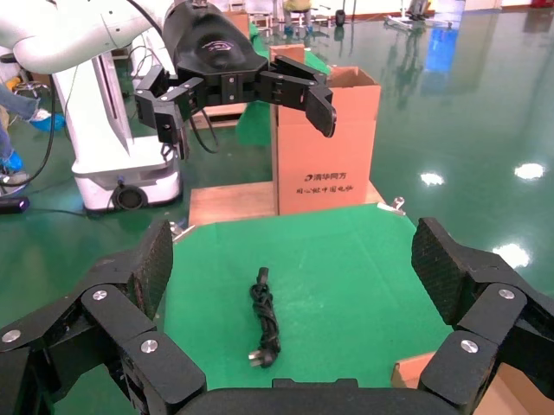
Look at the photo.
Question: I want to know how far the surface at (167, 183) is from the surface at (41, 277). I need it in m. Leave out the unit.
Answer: 0.79

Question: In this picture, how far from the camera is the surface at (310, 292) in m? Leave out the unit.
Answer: 0.75

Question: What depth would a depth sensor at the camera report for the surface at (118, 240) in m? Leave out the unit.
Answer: 1.98

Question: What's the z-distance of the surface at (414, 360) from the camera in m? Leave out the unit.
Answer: 0.57

